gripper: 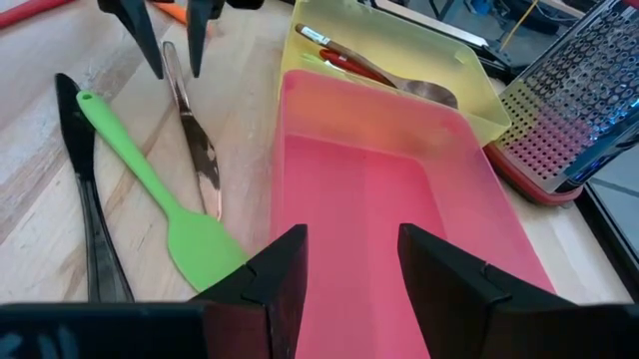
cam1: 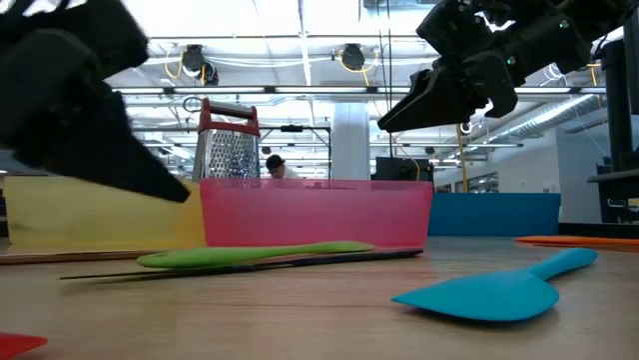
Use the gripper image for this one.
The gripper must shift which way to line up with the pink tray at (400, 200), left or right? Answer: right
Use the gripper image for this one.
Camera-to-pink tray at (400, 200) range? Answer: 0.318 meters
